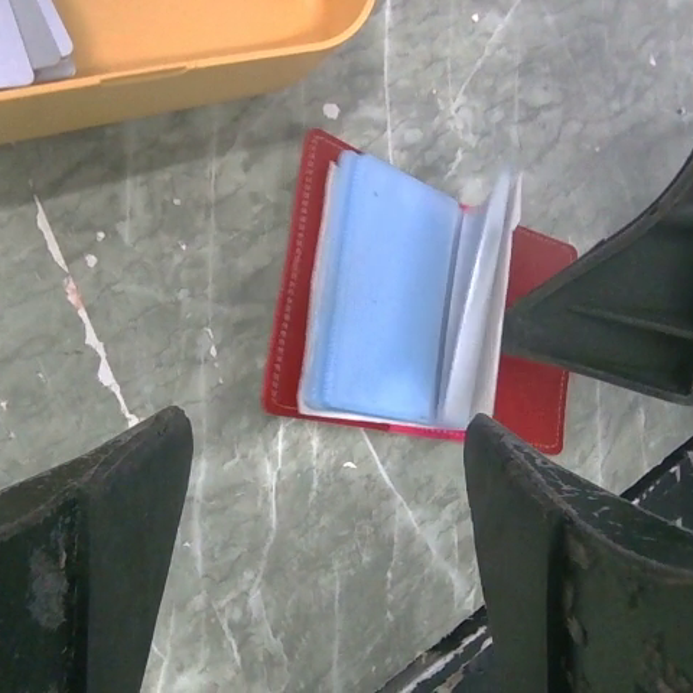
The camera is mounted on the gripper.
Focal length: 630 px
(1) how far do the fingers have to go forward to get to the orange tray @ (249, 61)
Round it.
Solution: Roughly 0.10 m.
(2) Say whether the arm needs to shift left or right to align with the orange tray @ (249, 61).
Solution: Left.
